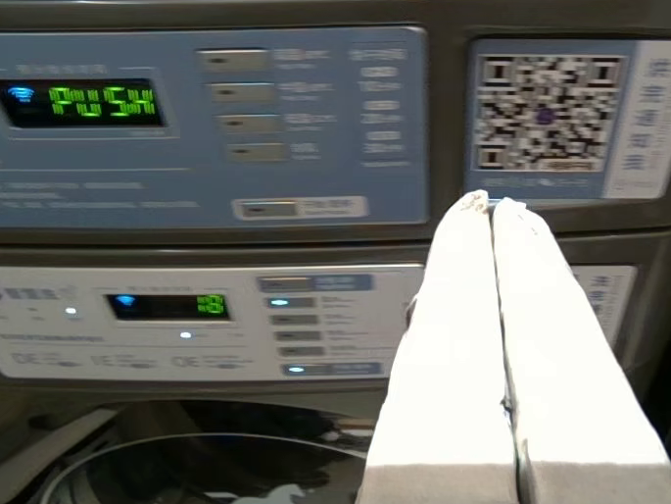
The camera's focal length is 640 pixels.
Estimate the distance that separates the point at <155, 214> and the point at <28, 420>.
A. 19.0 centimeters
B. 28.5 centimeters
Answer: B
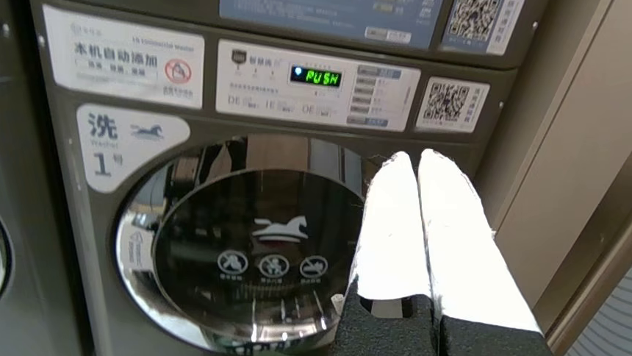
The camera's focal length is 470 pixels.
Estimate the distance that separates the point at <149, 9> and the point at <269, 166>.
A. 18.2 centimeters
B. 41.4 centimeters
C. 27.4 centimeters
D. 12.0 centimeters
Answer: C
